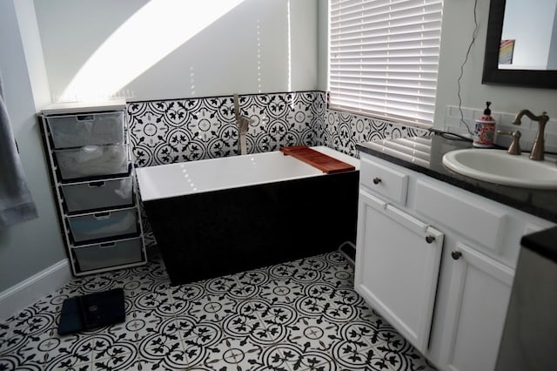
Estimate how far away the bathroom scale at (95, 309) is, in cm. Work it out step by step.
Endpoints: (59, 318), (125, 305)
Real span: about 39.6 cm
Span in pixels = sqrt((125 - 59)^2 + (318 - 305)^2) = 67 px
Focal length: about 390 px
Distance = focal length * real span / span in pixels = 390 * 39.6 / 67 = 230.5 cm
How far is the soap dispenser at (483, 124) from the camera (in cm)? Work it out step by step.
Endpoints: (487, 101), (482, 147)
Real span: about 21.6 cm
Span in pixels = sqrt((487 - 482)^2 + (147 - 101)^2) = 46 px
Distance = focal length * real span / span in pixels = 390 * 21.6 / 46 = 183.1 cm
